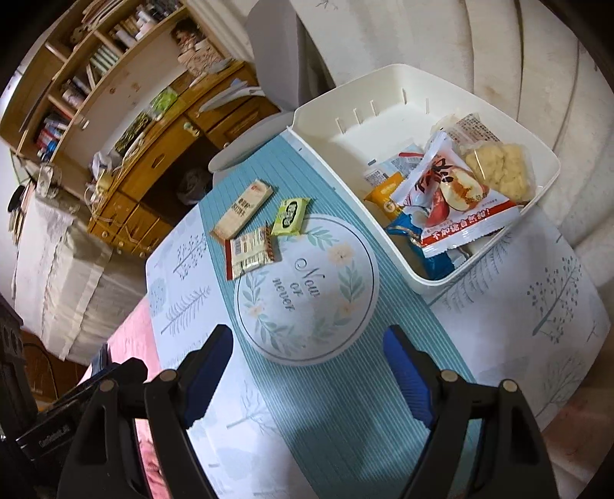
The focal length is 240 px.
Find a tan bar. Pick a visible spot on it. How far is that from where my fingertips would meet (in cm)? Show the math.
Where the fingertips would meet: pixel (310, 329), depth ≈ 12.9 cm
Tan bar: pixel (243, 209), depth ≈ 37.0 cm
Ahead = object depth − fingertip depth = 37.0 − 12.9 = 24.1 cm
Right of the fingertips ≈ -10.8 cm
Down from the fingertips ≈ -12.7 cm
Distance = √(ahead² + right² + down²) = √(24.1² + (-10.8)² + (-12.7)²) = 29.3 cm
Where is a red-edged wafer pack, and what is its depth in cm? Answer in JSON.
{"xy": [251, 253], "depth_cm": 32.9}
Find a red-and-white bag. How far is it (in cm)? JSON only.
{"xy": [457, 204], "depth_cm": 15.1}
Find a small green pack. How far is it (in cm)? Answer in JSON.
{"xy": [291, 217], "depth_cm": 31.8}
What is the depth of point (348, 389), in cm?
23.0
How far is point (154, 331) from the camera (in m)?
0.39
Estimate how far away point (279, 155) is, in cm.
40.6
